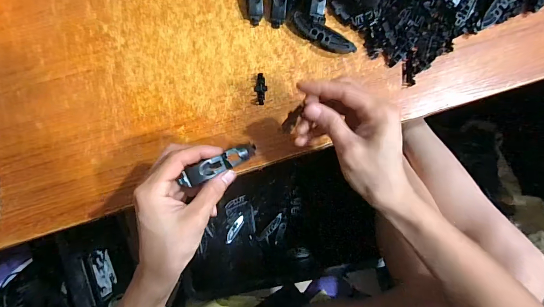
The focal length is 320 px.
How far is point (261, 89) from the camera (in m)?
0.359
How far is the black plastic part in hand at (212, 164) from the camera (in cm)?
29.7
